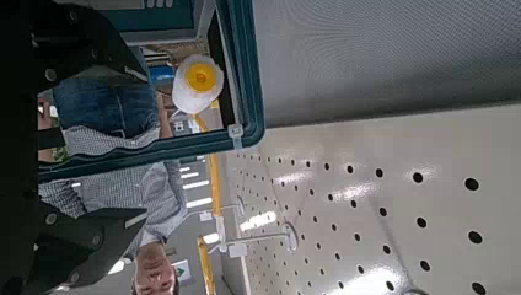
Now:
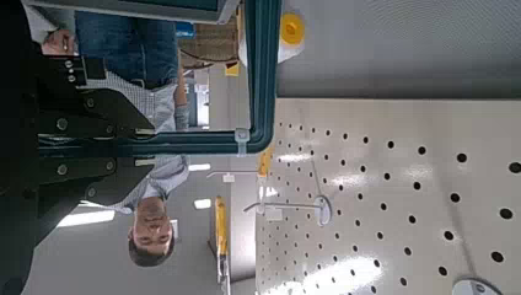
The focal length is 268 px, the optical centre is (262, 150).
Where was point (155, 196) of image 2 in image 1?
[153, 241]
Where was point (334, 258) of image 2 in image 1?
[309, 284]
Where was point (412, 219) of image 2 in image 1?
[357, 237]
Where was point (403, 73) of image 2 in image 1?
[330, 95]
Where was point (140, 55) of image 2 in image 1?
[117, 107]
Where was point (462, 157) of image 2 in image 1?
[379, 172]
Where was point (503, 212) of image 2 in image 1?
[419, 221]
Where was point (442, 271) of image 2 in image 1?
[390, 286]
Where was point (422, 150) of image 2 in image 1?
[350, 169]
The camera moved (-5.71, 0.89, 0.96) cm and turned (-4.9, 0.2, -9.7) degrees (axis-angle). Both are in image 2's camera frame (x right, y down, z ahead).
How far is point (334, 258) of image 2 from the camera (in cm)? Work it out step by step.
In image 1: (309, 284)
Lens distortion: small
Corrected for the turn = (309, 284) rotated by (4.9, -0.2, 9.7) degrees = (286, 262)
Disparity in x = 286 − 334 = -48 px
Pixels from centre = 286 − 262 = 24 px
Depth = (focal length × move right − pixels from centre × move ahead) / disparity = (268 × (-5.71) − 24 × 0.96) / (-48) = (-1530.28 − 23.04) / (-48) = -1553.32 / (-48) = 32.4 cm
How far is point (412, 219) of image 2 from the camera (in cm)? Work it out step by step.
In image 1: (357, 237)
Lens distortion: small
Corrected for the turn = (357, 237) rotated by (4.9, -0.2, 9.7) degrees = (340, 226)
Disparity in x = 340 − 412 = -72 px
Pixels from centre = 340 − 262 = 78 px
Depth = (focal length × move right − pixels from centre × move ahead) / disparity = (268 × (-5.71) − 78 × 0.96) / (-72) = (-1530.28 − 74.88) / (-72) = -1605.16 / (-72) = 22.3 cm
